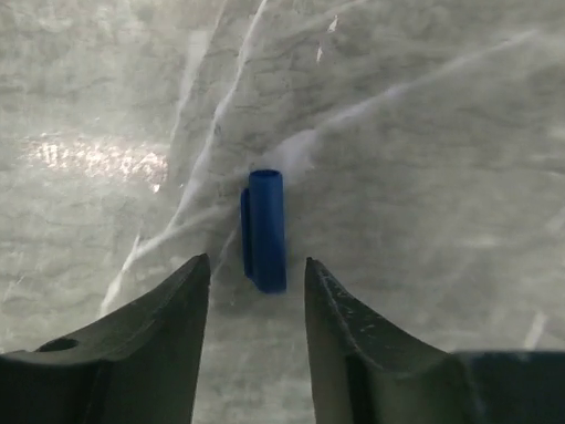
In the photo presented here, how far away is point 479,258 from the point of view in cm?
16.2

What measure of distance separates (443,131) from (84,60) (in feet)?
0.38

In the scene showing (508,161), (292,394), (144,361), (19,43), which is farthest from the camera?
(292,394)

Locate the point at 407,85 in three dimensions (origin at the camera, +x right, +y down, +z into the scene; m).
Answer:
(0.039, -0.040, 0.136)

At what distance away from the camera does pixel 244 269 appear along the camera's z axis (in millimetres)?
151

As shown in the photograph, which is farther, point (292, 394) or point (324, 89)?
point (292, 394)

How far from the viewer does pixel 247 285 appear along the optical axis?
15.9 cm

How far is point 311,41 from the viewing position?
0.13 m

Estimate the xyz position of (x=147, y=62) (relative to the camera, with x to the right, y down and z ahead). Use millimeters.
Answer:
(-40, -45, 128)

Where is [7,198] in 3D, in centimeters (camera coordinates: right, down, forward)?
(-9.1, -0.4, 14.0)

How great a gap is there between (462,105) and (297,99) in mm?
53

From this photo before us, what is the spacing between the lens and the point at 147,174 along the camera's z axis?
0.14 meters

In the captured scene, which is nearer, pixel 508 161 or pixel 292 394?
pixel 508 161

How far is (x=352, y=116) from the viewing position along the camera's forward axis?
13.9cm

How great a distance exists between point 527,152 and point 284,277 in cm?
9.3

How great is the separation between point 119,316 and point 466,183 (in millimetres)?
119

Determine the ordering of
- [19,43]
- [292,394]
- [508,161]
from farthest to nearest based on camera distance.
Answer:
1. [292,394]
2. [508,161]
3. [19,43]

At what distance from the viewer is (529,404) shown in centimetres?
3.2

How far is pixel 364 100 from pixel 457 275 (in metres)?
0.08

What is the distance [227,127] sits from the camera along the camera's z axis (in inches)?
5.40

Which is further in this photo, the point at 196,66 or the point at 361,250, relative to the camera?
the point at 361,250

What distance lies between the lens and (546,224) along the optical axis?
15.8 cm

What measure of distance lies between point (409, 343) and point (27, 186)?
0.13m
